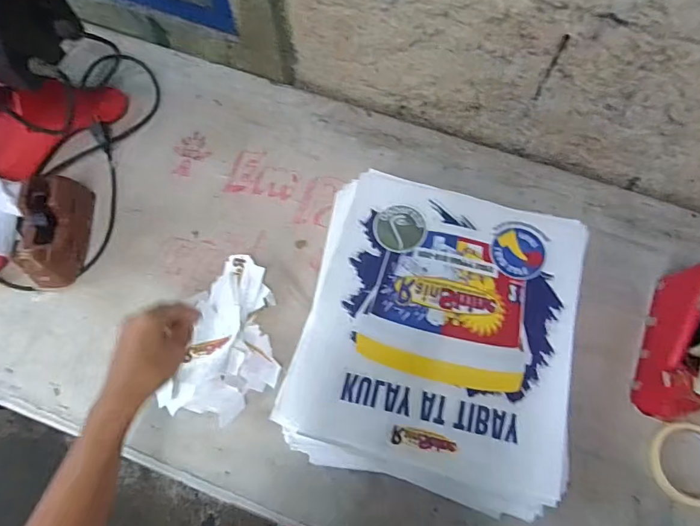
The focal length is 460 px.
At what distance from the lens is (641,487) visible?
21.60 inches

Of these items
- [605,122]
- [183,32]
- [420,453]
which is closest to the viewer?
[420,453]

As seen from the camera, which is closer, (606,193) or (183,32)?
(606,193)

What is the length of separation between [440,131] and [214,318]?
49.0cm

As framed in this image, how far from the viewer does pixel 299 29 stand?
0.736 meters

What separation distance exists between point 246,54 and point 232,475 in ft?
2.127

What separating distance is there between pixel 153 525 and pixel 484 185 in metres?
1.236

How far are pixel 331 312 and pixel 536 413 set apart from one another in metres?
0.284

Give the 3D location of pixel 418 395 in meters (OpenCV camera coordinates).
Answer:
(0.085, 0.165, 0.565)

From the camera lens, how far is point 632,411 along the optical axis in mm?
578

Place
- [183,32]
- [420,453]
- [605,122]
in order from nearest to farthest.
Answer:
1. [420,453]
2. [605,122]
3. [183,32]

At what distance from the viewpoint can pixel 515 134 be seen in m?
0.748

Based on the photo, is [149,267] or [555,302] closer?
[555,302]

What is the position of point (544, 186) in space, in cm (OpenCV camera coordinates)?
(30.9, -12.2, 72.2)

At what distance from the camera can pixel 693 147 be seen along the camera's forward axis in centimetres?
64.9

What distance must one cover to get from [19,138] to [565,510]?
96.4 cm

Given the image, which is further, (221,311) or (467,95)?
(467,95)

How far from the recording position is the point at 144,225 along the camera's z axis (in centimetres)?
72.3

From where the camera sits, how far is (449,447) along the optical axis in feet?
1.774

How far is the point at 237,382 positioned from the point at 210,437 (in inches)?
3.02

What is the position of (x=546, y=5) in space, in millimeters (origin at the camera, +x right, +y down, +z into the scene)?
(236, -309, 550)

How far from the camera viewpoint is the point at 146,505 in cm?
127.3

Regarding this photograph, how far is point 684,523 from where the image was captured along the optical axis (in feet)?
1.756
